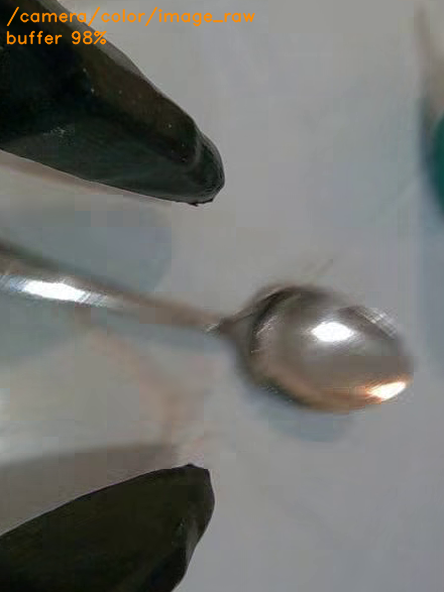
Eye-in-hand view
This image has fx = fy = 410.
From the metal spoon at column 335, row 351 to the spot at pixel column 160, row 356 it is 5.2 cm.
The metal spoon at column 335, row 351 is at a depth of 12.2 cm.
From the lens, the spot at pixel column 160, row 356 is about 10.9 cm away.
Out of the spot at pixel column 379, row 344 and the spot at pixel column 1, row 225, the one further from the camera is the spot at pixel column 379, row 344.
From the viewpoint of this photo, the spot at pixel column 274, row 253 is 13.3 cm away.
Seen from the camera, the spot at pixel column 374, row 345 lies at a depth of 12.6 cm.
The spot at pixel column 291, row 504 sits 13.5 cm from the camera.
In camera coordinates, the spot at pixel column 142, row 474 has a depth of 10.7 cm.
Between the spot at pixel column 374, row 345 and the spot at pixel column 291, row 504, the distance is 6.0 cm.
